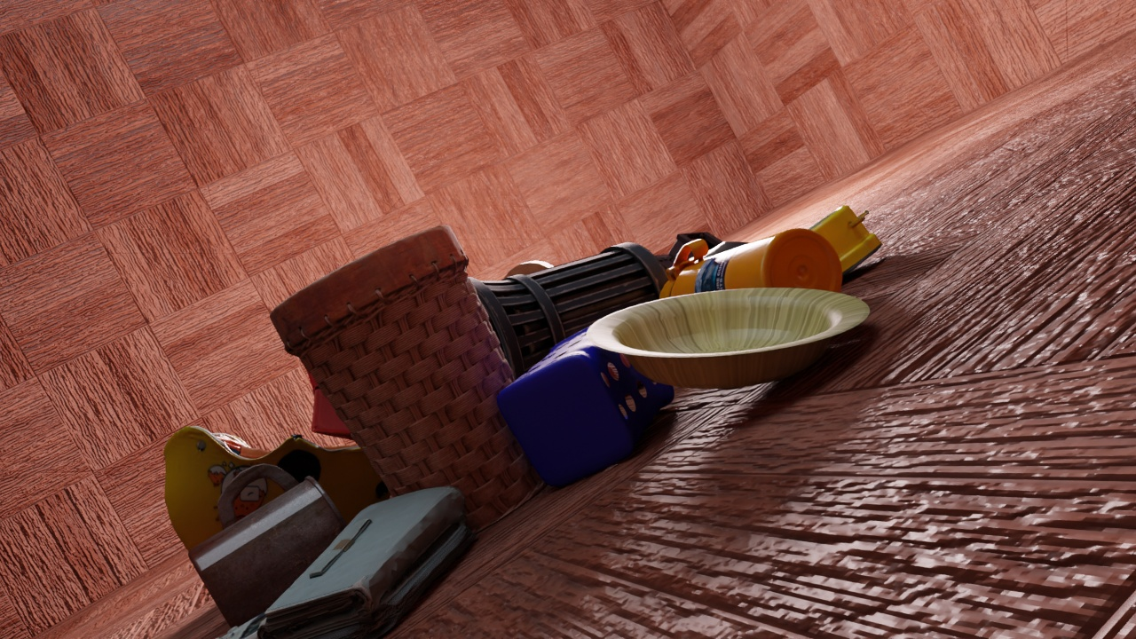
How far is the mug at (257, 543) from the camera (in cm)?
64.0
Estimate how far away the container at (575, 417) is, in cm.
60.5
